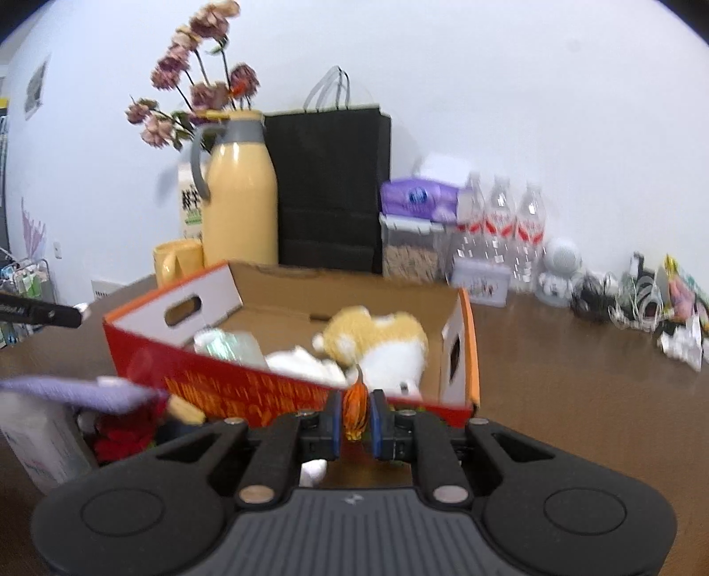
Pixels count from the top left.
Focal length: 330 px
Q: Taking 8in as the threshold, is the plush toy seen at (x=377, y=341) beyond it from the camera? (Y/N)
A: Y
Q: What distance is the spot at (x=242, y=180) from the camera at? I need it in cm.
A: Maybe 47.2cm.
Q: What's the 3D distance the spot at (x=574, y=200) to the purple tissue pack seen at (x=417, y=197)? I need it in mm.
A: The distance is about 350mm.
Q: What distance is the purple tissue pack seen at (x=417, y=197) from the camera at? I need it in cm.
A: Its depth is about 50.5cm.
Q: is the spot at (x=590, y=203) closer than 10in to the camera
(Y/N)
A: N
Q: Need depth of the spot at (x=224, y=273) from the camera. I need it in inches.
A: 17.2in or so.
